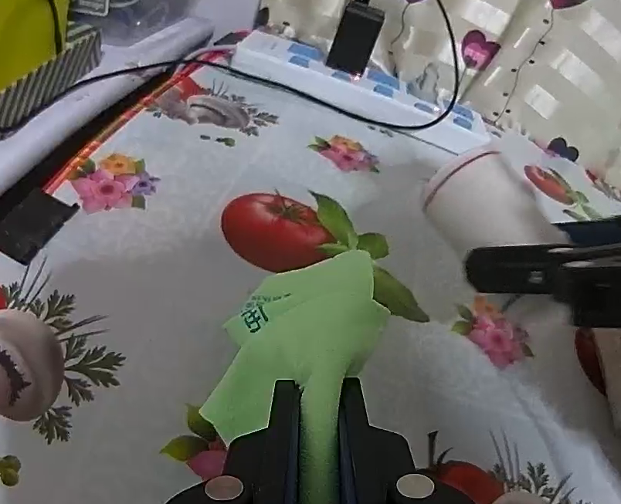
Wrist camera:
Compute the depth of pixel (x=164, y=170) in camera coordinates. 28.3 cm
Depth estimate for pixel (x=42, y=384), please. 16.4 cm
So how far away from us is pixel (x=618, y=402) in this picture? 22.9 cm
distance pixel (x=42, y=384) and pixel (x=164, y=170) 15.8 cm
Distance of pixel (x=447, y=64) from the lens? 51.9 cm
